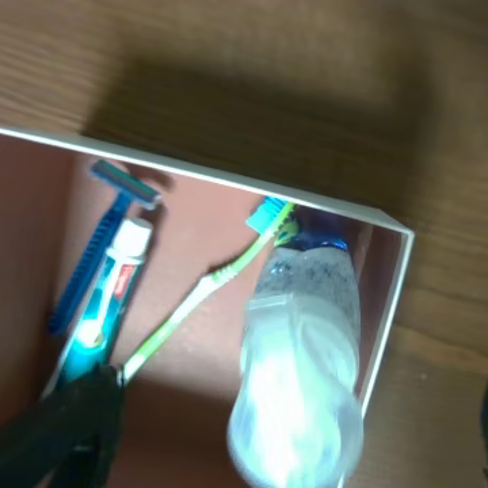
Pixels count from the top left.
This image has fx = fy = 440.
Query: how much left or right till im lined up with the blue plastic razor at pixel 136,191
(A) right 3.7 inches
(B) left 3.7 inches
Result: (B) left 3.7 inches
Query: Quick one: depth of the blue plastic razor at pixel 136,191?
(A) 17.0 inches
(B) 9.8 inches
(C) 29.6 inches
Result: (B) 9.8 inches
